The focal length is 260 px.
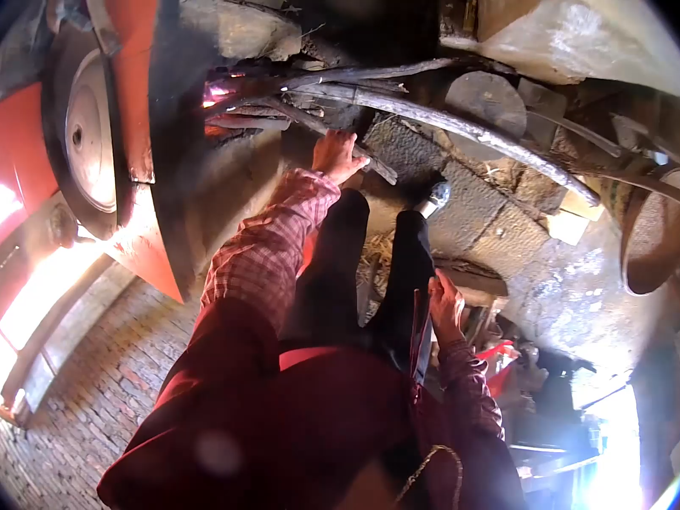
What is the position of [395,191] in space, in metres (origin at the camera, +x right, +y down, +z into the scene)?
(0.212, -0.243, 0.979)

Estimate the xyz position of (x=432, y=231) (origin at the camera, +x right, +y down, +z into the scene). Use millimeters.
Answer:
(379, -96, 1026)

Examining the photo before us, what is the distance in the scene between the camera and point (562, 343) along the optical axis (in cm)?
107.9

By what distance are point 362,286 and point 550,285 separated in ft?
3.162

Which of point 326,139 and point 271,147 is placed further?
point 271,147

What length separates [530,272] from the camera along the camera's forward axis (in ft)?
3.195

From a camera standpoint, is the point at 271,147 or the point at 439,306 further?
the point at 271,147

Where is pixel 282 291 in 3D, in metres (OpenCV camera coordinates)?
(-0.065, 0.041, 0.288)

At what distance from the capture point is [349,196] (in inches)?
30.40

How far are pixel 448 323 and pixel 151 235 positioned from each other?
0.634m

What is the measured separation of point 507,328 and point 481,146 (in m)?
1.058

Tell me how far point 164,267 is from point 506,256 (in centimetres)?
121.2

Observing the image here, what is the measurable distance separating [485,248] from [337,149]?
2.743 ft

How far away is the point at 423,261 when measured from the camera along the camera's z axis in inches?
27.39

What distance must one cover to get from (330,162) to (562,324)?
59.23 inches

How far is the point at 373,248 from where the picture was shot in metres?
1.135

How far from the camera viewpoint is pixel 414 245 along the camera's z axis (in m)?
0.739

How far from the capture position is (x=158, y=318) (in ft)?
3.747

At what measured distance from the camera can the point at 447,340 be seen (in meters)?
0.428

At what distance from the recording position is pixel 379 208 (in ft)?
3.436
